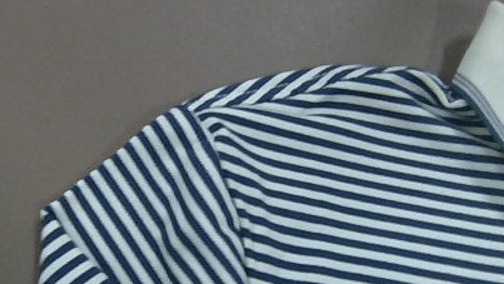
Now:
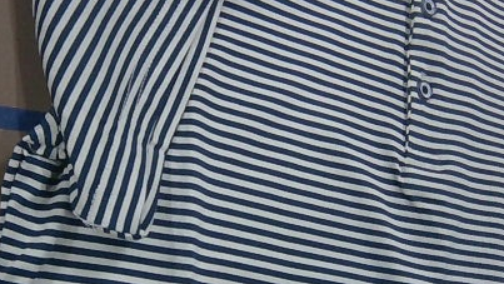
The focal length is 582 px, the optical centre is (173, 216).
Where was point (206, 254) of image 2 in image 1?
out of view
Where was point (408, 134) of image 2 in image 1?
out of view
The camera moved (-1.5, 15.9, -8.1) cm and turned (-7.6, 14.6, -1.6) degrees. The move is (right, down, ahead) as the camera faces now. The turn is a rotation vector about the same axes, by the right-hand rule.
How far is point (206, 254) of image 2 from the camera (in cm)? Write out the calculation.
In image 1: out of view, so can't triangulate
Depth by eye ≈ 27.4 cm
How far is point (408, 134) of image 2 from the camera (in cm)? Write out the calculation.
In image 1: out of view, so can't triangulate
Depth by eye ≈ 32.9 cm
